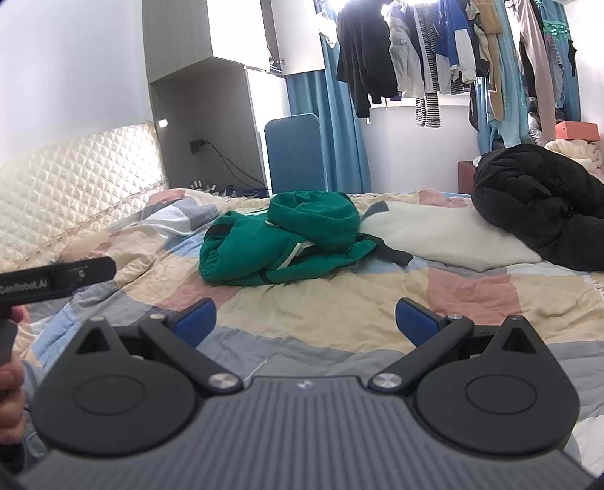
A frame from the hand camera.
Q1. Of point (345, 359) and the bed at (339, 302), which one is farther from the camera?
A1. The bed at (339, 302) lies farther out.

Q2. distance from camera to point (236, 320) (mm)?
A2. 509 millimetres, roughly.

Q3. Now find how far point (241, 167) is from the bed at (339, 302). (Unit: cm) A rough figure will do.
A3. Close to 161 centimetres.

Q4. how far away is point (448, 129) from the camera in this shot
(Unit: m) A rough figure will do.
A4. Point (448, 129) sits about 2.32 metres away.

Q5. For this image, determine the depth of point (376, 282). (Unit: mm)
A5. The depth is 526 millimetres.

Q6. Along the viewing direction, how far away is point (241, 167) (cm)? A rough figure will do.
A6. Looks like 190 centimetres.

